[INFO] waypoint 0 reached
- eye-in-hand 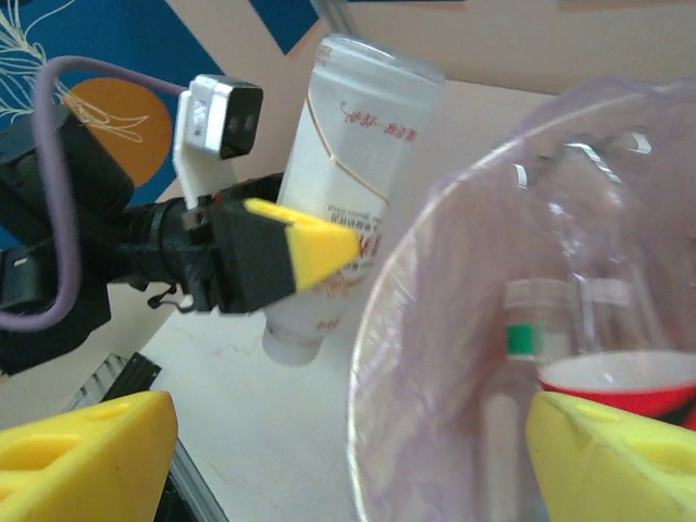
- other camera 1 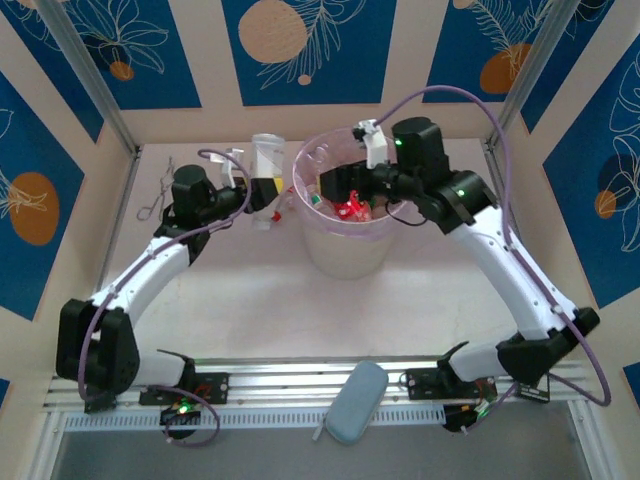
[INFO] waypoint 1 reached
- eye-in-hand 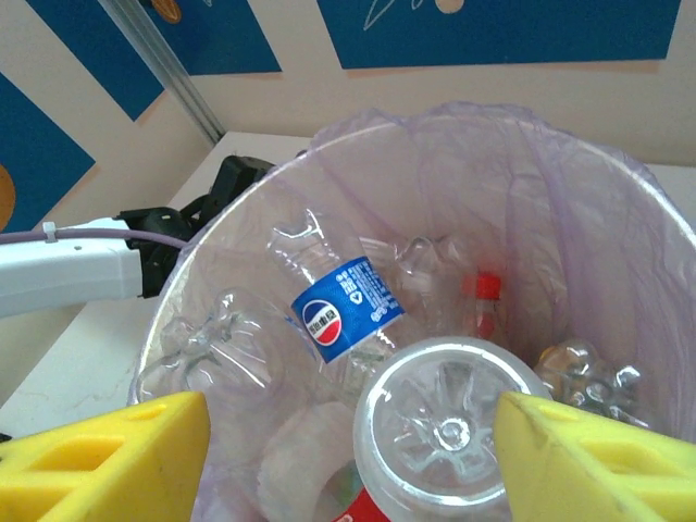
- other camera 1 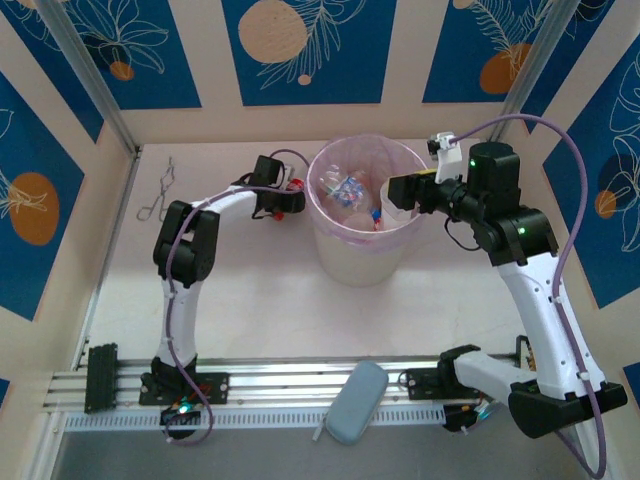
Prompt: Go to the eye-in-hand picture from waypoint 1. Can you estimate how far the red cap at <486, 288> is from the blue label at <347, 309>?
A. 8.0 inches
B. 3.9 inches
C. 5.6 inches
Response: C.

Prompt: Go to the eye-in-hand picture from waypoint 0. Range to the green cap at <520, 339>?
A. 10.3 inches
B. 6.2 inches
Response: A.

